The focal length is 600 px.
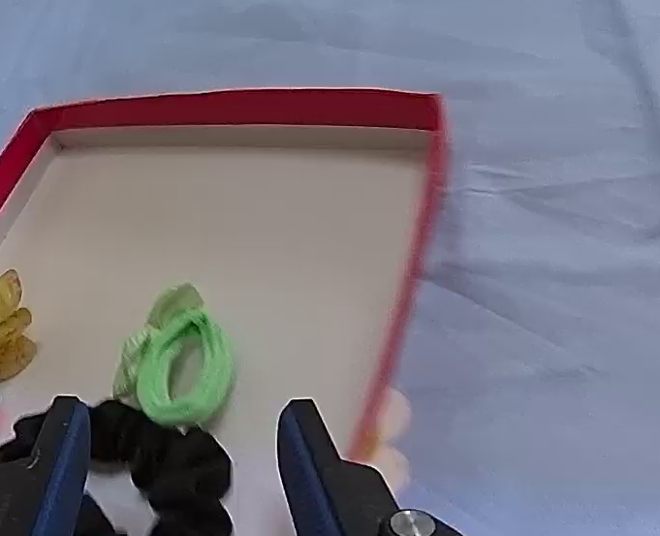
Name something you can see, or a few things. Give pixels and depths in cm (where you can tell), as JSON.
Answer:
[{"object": "green hair tie", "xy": [182, 356]}, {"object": "black scrunchie", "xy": [162, 506], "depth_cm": 15.5}, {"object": "red-rimmed tray", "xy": [240, 104], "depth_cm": 23.5}]

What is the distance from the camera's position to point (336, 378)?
0.601 ft

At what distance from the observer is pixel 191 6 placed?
12.52 inches

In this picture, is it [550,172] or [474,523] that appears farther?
[550,172]

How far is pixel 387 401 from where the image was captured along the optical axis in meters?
0.176

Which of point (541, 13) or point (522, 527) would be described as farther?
point (541, 13)

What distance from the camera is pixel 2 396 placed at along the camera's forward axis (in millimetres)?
212

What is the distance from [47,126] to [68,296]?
10.5 centimetres

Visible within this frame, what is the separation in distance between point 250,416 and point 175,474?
0.034 metres

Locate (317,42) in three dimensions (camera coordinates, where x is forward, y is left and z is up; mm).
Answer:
(270, 2, 106)

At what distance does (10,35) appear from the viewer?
37.7 centimetres

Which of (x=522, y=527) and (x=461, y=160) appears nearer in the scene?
(x=522, y=527)

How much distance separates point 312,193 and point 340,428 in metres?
0.091

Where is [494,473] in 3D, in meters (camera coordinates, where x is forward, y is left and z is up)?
(0.157, -0.049, -0.056)

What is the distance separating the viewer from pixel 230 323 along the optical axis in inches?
8.04

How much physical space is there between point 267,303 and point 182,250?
4.7 centimetres

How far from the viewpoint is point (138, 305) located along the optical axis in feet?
0.719

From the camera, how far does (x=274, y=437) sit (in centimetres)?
17.7
